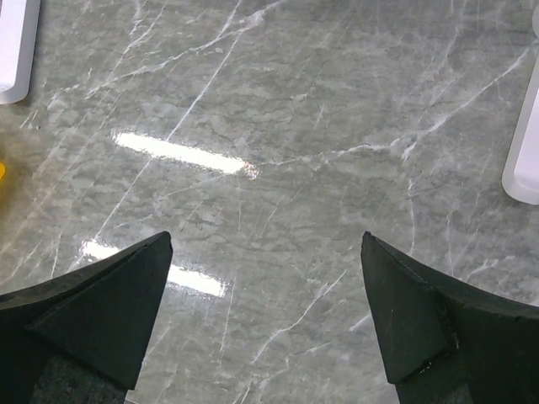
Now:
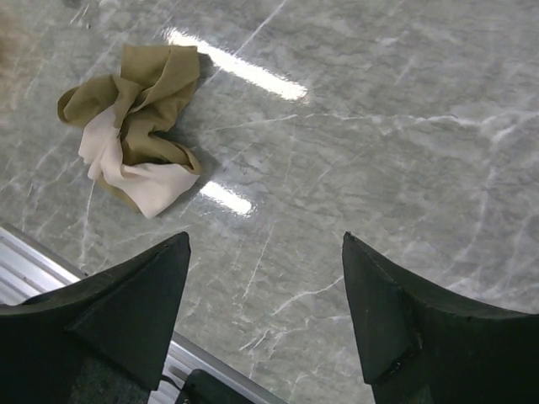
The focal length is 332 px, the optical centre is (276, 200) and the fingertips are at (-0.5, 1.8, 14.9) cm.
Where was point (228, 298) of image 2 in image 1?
[205, 357]
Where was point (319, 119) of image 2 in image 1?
[258, 168]
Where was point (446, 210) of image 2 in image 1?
[384, 223]
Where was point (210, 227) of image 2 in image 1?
[176, 288]
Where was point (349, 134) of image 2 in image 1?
[286, 175]
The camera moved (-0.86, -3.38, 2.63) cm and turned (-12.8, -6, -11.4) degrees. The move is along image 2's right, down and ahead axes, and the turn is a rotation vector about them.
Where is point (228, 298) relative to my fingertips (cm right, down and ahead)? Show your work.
In image 1: (205, 357)
Lens distortion: small
With the camera's turn undone = (205, 357) rotated by (12.8, 6, 11.4) degrees = (224, 260)
Shift in y = 260 - 298 = -38 px
Pixels from centre = 260 - 200 = 60 px
Depth = (focal length * move down - pixels from centre * move ahead) / shift = (332 * (-3.38) - 60 * 2.63) / (-38) = (-1122.16 - 157.8) / (-38) = -1279.96 / (-38) = 33.7 cm
Right of the camera = (x - centre x) * depth / focal length = (228 - 276) * 33.7 / 332 = -4.9 cm
Down from the camera = (y - centre y) * depth / focal length = (298 - 200) * 33.7 / 332 = 9.9 cm
From the fingertips = (right, down, depth) - fingertips = (-4.9, 9.9, 33.7) - (-0.5, 1.8, 14.9) = (-4.4, 8.1, 18.8) cm
Between the fingers? no
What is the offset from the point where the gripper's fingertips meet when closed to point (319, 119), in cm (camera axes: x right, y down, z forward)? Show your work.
In image 1: (258, 168)
Lens distortion: small
With the camera's turn undone = (258, 168) rotated by (12.8, 6, 11.4) degrees = (307, 91)
Shift in y = 91 - 119 = -28 px
Pixels from centre = 91 - 200 = -109 px
Depth = (focal length * move down - pixels from centre * move ahead) / shift = (332 * (-3.38) - (-109) * 2.63) / (-28) = (-1122.16 - (-286.67)) / (-28) = -835.49 / (-28) = 29.8 cm
Right of the camera = (x - centre x) * depth / focal length = (319 - 276) * 29.8 / 332 = 3.9 cm
Down from the camera = (y - centre y) * depth / focal length = (119 - 200) * 29.8 / 332 = -7.3 cm
From the fingertips = (right, down, depth) - fingertips = (3.9, -7.3, 29.8) - (-0.5, 1.8, 14.9) = (4.4, -9.1, 14.9) cm
Between the fingers? no
